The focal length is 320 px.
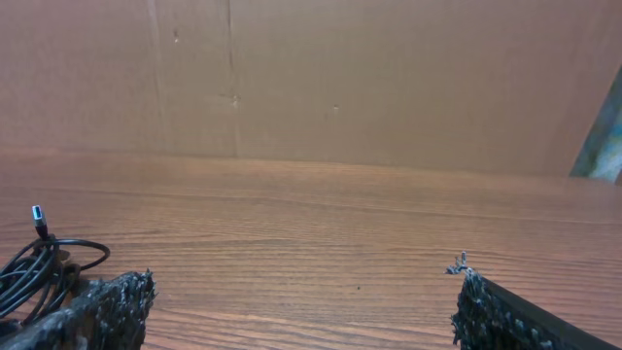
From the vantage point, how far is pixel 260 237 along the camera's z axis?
0.410 m

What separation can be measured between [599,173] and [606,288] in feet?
1.235

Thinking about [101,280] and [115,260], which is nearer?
[101,280]

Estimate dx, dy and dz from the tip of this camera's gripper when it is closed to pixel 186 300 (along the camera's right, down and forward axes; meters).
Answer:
(-0.122, 0.093, 0.219)

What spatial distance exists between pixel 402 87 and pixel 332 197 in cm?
24.0

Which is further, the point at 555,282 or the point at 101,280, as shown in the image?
the point at 555,282

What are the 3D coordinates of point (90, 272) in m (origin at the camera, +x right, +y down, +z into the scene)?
(-0.239, 0.109, 0.343)

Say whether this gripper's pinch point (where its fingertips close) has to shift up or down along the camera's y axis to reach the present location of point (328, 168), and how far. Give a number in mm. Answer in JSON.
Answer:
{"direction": "up", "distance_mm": 44}

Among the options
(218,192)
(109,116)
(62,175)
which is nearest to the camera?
(218,192)

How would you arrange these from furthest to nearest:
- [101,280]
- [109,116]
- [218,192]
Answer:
[109,116] → [218,192] → [101,280]

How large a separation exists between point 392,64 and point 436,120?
13.5cm

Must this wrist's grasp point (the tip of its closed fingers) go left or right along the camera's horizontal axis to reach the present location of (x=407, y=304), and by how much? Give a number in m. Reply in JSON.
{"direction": "right", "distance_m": 0.101}

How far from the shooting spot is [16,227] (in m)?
0.412

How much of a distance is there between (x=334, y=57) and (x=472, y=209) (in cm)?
33.9

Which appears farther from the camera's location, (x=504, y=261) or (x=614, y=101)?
(x=614, y=101)

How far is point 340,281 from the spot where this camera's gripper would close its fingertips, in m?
0.266

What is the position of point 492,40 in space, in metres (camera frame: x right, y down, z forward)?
(0.308, -0.223, 0.523)

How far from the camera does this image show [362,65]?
555mm

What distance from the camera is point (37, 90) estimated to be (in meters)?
0.612

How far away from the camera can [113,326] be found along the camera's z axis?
78 mm

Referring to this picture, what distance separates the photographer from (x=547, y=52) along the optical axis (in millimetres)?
525

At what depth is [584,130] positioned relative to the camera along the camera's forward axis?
57.7cm

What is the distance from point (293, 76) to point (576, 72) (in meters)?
0.487

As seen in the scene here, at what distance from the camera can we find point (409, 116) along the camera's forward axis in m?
0.587

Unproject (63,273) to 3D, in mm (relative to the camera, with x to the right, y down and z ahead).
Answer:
(-231, 95, 295)

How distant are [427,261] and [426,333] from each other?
10.6 cm

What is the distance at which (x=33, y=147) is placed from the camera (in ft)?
2.155
